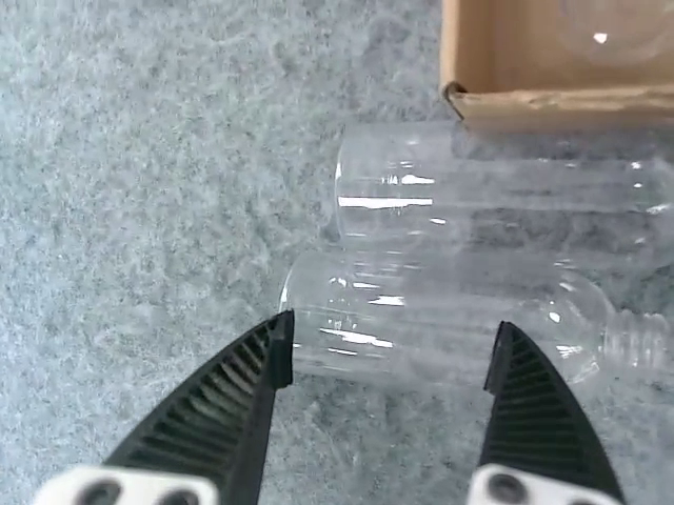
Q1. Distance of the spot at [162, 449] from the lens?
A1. About 8.4 cm

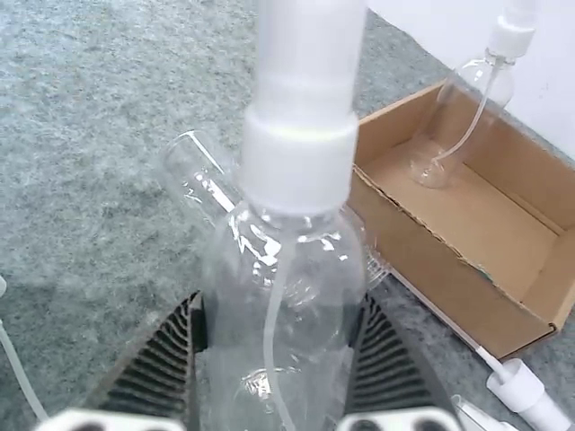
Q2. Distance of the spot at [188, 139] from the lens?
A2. About 28.5 cm

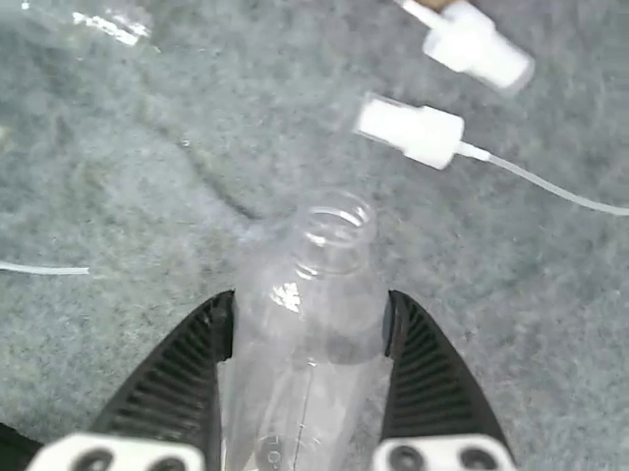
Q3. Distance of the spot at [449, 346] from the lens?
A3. About 10.8 cm

